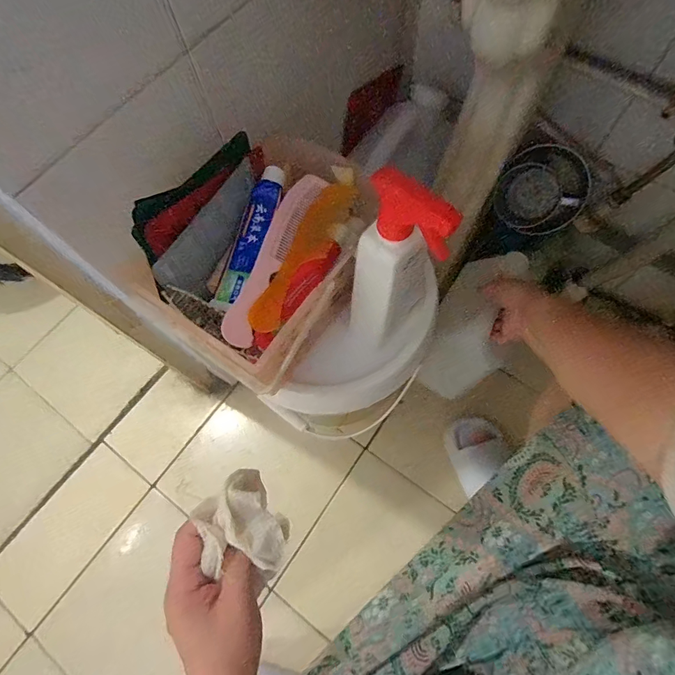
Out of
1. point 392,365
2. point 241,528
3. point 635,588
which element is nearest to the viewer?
point 241,528

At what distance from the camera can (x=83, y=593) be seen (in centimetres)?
71.7

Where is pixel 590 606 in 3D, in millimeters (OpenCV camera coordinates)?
(216, 230, 333)

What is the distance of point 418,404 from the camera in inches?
30.93

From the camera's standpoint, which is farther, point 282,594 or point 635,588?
point 282,594

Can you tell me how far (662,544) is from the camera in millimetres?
348

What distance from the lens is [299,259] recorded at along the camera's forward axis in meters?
0.412

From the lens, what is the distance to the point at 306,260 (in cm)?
41.3

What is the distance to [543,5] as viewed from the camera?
12.90 inches

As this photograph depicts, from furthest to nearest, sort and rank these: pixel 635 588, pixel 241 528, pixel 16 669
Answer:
1. pixel 16 669
2. pixel 635 588
3. pixel 241 528

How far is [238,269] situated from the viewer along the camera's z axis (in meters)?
0.417

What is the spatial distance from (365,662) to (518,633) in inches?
5.71

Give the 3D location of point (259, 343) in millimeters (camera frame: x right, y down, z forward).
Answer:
(-77, 6, 384)

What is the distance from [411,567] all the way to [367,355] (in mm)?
229

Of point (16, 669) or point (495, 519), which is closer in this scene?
point (495, 519)

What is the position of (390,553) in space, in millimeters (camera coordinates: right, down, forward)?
(100, 403, 728)

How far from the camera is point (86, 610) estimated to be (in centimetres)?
70.7

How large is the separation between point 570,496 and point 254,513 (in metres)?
0.276

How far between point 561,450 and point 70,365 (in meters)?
1.018

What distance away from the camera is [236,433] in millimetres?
793

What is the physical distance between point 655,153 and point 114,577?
115.2cm

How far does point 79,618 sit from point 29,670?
0.101 meters

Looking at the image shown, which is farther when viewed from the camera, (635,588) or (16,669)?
(16,669)
